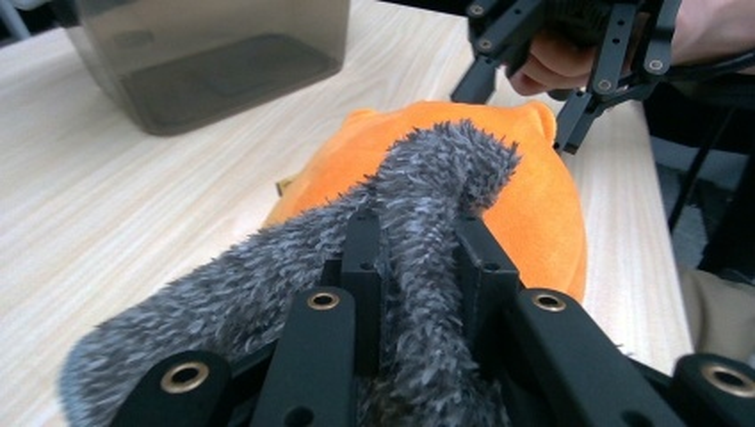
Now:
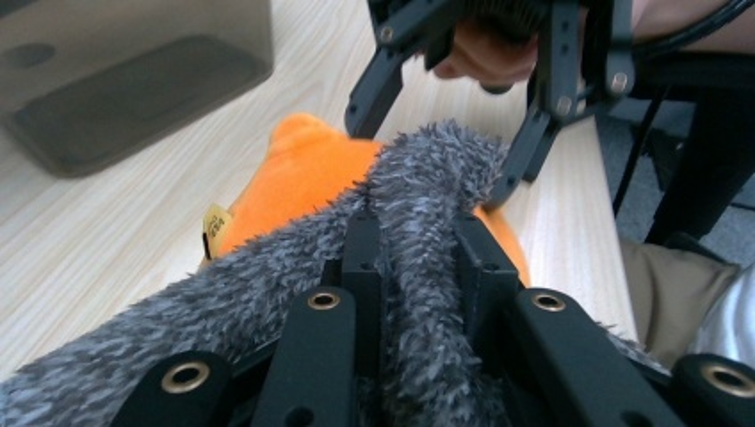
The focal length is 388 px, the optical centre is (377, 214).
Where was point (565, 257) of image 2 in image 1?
[615, 251]
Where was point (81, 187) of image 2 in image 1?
[167, 144]
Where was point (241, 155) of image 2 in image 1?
[310, 132]
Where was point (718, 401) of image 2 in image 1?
on the gripper
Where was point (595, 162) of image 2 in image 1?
[648, 173]
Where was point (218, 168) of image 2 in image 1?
[288, 140]
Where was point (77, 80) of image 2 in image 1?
[185, 46]
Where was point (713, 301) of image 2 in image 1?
out of view
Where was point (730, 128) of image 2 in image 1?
out of view
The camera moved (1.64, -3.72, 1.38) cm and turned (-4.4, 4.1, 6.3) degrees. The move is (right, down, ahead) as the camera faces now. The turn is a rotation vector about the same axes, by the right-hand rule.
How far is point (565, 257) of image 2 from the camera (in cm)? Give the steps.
Same point in image 1: (615, 251)
Lens distortion: small
Without the rotation = (615, 251) rotated by (4.4, -4.1, -6.3) degrees = (579, 197)
Disparity in y = 197 − 257 = -60 px
Pixels from centre = 197 − 214 = -17 px
Depth = (focal length × move down − pixels from centre × move ahead) ÷ disparity = (388 × (-3.72) − (-17) × 1.38) ÷ (-60) = (-1443.36 − (-23.46)) ÷ (-60) = -1419.9 ÷ (-60) = 23.7 cm
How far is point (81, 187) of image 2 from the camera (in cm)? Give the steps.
Same point in image 1: (167, 144)
Lens distortion: small
Without the rotation = (167, 144) rotated by (4.4, -4.1, -6.3) degrees = (117, 136)
Disparity in y = 136 − 187 = -51 px
Pixels from centre = 136 − 214 = -78 px
Depth = (focal length × move down − pixels from centre × move ahead) ÷ disparity = (388 × (-3.72) − (-78) × 1.38) ÷ (-51) = (-1443.36 − (-107.64)) ÷ (-51) = -1335.72 ÷ (-51) = 26.2 cm
